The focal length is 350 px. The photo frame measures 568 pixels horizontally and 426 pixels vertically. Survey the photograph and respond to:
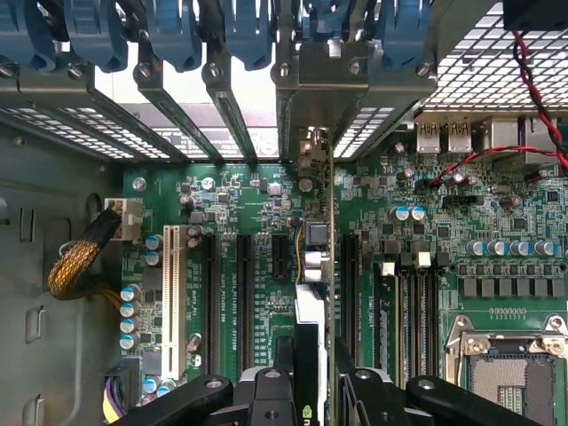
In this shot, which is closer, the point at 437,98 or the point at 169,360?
the point at 437,98

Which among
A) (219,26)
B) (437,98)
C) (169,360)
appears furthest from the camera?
(169,360)

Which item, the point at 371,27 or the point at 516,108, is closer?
the point at 371,27

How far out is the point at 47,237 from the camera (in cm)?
15.6

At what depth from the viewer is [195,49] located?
3.71 inches

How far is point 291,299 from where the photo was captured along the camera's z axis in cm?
20.8

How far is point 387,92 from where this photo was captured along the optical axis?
0.10 meters

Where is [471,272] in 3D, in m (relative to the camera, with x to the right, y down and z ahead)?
(0.113, 0.033, 0.207)

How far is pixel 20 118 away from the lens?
4.88 inches

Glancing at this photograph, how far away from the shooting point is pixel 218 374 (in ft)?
0.67

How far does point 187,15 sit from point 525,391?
255 mm

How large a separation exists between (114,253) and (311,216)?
0.391 ft

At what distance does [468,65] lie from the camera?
12.9cm

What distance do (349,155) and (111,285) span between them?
0.15m

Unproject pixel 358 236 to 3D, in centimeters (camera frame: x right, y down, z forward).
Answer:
(4.4, 1.1, 20.7)

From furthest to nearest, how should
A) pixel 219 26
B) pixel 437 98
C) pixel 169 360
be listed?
1. pixel 169 360
2. pixel 437 98
3. pixel 219 26

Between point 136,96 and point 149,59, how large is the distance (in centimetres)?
1.6

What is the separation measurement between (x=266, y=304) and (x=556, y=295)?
0.562ft

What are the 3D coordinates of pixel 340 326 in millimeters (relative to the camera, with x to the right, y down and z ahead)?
(34, 64, 206)

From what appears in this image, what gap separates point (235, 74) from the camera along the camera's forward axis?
0.11 m

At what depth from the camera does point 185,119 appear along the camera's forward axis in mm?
133

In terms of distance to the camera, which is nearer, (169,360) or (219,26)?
(219,26)

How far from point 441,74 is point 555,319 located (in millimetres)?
168
